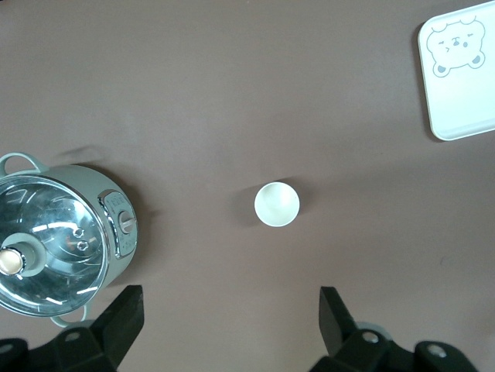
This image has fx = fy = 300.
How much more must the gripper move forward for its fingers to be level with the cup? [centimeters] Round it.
roughly 36 centimetres
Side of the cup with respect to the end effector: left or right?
right
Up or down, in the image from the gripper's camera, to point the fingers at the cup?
up
